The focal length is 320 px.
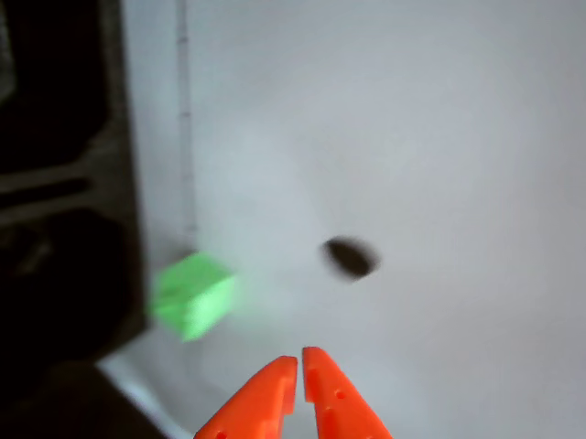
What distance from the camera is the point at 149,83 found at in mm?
175

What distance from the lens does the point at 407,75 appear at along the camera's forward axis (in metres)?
0.110

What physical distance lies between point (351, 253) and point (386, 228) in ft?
0.069

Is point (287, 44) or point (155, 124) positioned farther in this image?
point (155, 124)

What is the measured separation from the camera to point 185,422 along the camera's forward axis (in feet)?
0.917

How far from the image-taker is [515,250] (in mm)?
109

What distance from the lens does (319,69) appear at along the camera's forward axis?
126 millimetres

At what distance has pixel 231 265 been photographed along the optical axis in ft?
0.621

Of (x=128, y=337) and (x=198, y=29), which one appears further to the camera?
(x=128, y=337)

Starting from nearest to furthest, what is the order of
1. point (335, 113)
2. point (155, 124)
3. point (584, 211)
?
point (584, 211) → point (335, 113) → point (155, 124)

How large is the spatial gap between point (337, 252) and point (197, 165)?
92 millimetres

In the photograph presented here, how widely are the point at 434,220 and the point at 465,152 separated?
1.06 inches

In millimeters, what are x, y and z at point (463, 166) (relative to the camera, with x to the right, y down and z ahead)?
(59, -20, 109)

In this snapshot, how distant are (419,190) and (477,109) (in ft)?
0.106

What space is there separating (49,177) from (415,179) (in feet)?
0.582

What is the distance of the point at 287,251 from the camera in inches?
6.44

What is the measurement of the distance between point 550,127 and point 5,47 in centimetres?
29.9

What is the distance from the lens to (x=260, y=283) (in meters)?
0.181

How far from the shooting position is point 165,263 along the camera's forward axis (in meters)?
0.220

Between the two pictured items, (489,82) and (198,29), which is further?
(198,29)

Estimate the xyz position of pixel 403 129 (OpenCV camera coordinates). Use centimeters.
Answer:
(4.1, -3.4, 11.6)

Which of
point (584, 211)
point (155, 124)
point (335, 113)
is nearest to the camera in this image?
point (584, 211)

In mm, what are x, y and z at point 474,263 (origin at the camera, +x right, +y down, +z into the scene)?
(68, 15, 118)
